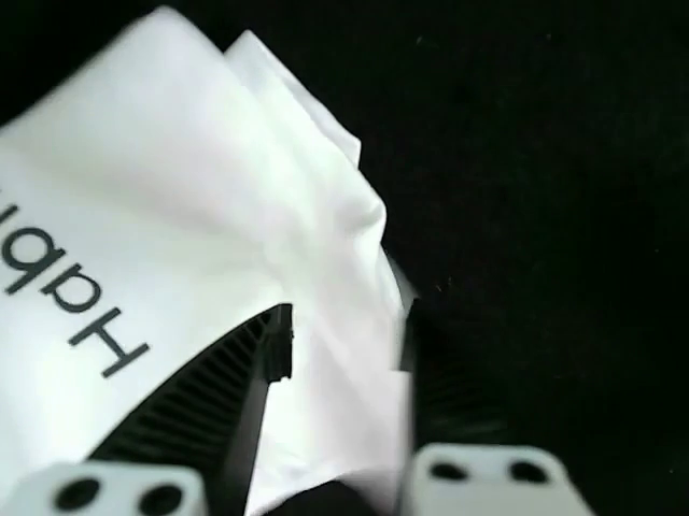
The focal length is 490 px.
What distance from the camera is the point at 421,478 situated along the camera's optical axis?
75 millimetres

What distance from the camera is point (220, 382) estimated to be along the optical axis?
101mm

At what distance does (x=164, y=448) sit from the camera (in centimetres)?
8.2

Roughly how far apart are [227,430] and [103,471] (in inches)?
0.84

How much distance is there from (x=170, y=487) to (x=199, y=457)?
0.033 ft

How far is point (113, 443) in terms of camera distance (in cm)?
8.2

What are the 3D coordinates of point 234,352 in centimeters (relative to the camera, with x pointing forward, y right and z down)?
(11.2, -2.3, 2.3)

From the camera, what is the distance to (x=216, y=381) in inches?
4.00

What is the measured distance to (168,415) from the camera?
0.090 meters

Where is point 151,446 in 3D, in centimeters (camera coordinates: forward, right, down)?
(8.2, -3.0, 3.3)

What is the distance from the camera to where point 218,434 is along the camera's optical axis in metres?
0.088

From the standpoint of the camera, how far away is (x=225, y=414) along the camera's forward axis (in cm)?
9.3

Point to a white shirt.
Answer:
[163,215]
